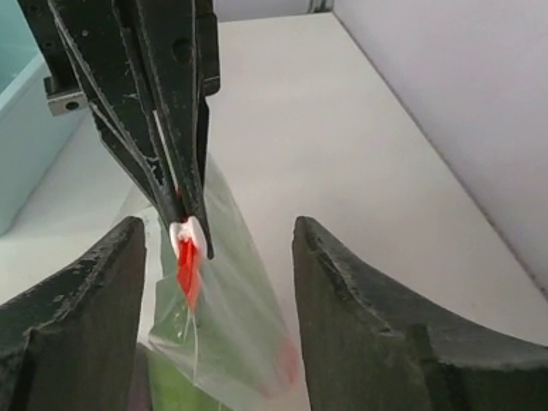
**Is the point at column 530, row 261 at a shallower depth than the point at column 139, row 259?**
No

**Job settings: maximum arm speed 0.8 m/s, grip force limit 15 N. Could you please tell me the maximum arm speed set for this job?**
0.8 m/s

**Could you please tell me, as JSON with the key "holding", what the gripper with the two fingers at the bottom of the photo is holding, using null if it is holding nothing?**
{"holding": null}

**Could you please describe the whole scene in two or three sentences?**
A black mechanical device reaches down from the upper left over a pale surface, with a small red and white piece at its tip beside a translucent, greenish, sheet-like item. Two dark gripper fingers stand apart at the bottom of the view. Part of a teal container is visible at the left edge.

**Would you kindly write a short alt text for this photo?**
An open dark gripper faces a translucent sheet-like item and a black mechanical device over a pale surface.

